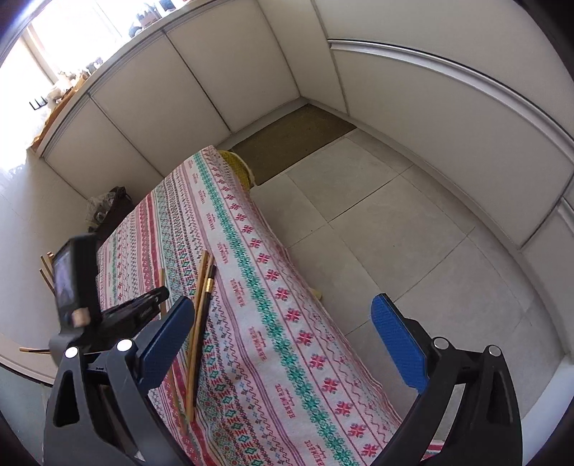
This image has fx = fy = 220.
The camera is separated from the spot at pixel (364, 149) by 742 mm.
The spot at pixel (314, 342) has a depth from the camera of 205 mm.
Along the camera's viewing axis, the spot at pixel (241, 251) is 299 mm out.
